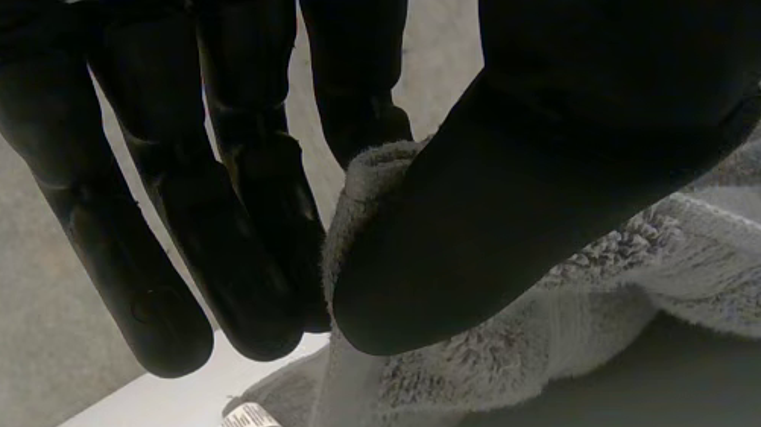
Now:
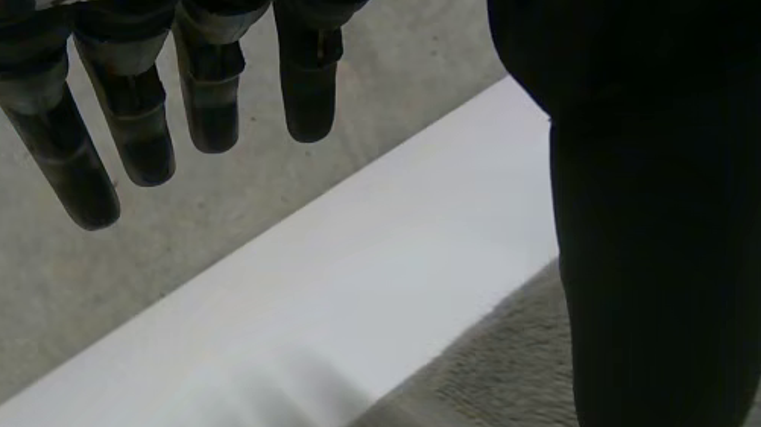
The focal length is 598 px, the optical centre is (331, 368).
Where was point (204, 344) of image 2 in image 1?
[233, 374]
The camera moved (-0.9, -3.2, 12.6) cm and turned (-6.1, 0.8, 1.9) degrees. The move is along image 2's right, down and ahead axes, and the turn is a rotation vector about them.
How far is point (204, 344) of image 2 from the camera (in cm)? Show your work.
In image 1: (233, 374)
Lens distortion: small
Corrected for the turn = (233, 374) rotated by (6.1, -0.8, -1.9) degrees = (223, 314)
Parallax in y = 314 - 344 = -30 px
Pixels from centre = 314 - 368 = -54 px
Depth = (focal length * move down - pixels from centre * move ahead) / parallax = (598 * (-3.2) - (-54) * 12.6) / (-30) = (-1913.6 - (-680.4)) / (-30) = -1233.2 / (-30) = 41.1 cm
